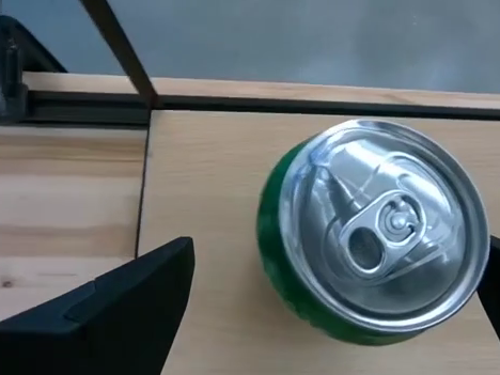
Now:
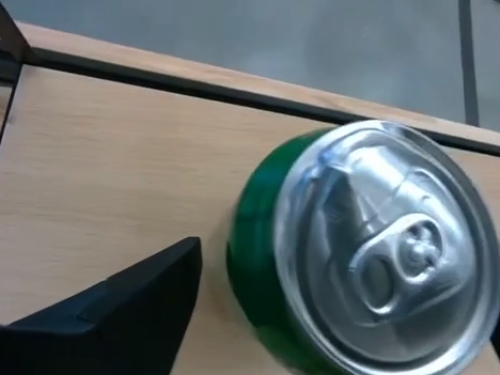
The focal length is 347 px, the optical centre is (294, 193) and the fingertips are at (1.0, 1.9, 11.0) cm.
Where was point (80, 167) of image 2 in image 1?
[203, 184]
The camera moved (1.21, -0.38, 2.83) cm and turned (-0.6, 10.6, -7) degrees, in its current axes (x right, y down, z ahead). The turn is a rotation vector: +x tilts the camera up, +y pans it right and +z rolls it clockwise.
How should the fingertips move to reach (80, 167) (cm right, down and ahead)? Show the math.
In image 1: (203, 184)
Lens distortion: small
Corrected for the turn = (203, 184) rotated by (0.6, -10.6, 7) degrees = (132, 164)
Shift in x = 132 - 80 = 52 px
Pixels from centre = 132 - 294 = -162 px
Depth = (focal length × move right - pixels from centre × move ahead) / shift = (347 × 1.21 - (-162) × 2.83) / 52 = (419.87 - (-458.46)) / 52 = 878.33 / 52 = 16.9 cm
Right of the camera = (x - centre x) × depth / focal length = (80 - 294) × 16.9 / 347 = -10.4 cm
Down from the camera = (y - centre y) × depth / focal length = (167 - 193) × 16.9 / 347 = -1.3 cm
Offset = (right, down, depth) - fingertips = (-10.4, -1.3, 16.9) - (1.0, 1.9, 11.0) = (-11.4, -3.2, 5.9) cm
Between the fingers? no
